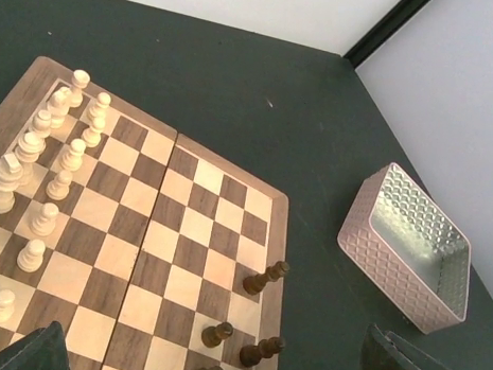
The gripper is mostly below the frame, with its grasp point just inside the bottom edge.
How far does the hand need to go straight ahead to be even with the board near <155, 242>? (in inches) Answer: 8.8
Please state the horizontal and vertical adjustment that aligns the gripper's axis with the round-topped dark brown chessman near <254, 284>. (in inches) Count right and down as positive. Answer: [1.3, 5.7]
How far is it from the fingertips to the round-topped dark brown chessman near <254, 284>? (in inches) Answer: 10.6
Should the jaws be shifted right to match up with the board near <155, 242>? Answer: No.
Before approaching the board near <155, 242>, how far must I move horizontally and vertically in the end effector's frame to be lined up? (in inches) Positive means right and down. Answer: [-2.0, 4.0]
